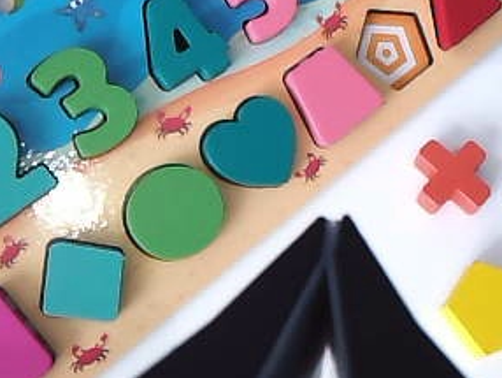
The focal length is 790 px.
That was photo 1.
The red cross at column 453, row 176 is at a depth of three hundred sixteen millimetres.
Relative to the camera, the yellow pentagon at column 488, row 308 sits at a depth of two hundred ninety-six millimetres.
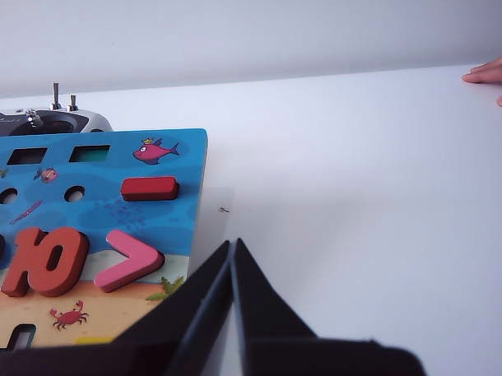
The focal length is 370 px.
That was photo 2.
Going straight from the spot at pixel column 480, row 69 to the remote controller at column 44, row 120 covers four hundred fifty-one millimetres.
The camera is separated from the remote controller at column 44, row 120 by three hundred nine millimetres.
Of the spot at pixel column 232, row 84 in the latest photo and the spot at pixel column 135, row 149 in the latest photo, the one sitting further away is the spot at pixel column 232, row 84 in the latest photo.
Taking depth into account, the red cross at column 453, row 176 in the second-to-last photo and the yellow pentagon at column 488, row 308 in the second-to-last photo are fifty-four millimetres apart.
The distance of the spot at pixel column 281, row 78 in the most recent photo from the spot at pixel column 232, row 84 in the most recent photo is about seventy-four millimetres.
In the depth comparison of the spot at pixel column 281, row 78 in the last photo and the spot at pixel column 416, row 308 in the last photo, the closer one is the spot at pixel column 416, row 308 in the last photo.
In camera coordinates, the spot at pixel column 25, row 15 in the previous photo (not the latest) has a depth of two hundred ninety-seven millimetres.
